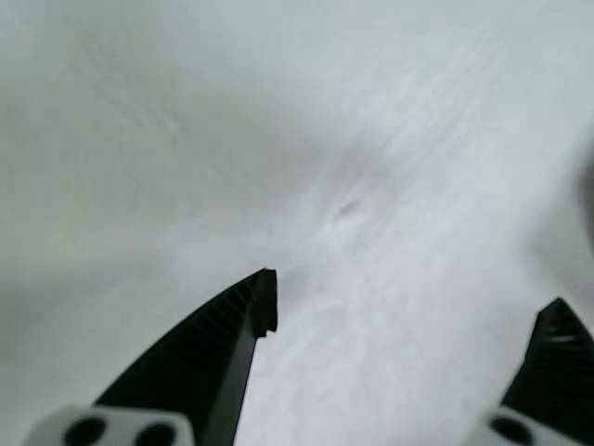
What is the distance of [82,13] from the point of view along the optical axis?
15.9cm

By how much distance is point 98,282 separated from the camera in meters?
0.151

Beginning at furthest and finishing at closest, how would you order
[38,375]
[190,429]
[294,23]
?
[294,23] → [38,375] → [190,429]

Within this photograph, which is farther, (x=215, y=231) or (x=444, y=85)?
(x=444, y=85)

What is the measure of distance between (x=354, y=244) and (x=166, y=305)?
7.5cm

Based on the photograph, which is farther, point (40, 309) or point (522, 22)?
point (522, 22)

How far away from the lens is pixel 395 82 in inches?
7.01

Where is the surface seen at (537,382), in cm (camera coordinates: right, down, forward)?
(4.9, 3.3, 8.5)

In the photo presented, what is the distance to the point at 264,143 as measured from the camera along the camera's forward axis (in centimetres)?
16.6

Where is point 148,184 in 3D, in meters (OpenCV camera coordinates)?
(-0.056, -0.014, 0.157)

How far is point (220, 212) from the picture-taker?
160 mm

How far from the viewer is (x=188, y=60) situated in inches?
6.46

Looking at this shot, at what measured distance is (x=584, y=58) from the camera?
0.644ft

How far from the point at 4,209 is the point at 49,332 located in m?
0.046

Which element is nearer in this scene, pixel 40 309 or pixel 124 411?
pixel 124 411

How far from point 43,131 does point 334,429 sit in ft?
0.509

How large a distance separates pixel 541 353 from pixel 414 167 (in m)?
0.098

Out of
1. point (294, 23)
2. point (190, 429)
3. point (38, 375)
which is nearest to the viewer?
point (190, 429)

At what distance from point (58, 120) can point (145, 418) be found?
12.3 centimetres

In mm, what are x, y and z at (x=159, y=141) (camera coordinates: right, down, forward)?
(-52, -30, 159)

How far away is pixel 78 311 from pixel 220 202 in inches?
2.49

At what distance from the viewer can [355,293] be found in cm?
16.7

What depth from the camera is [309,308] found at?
163 millimetres
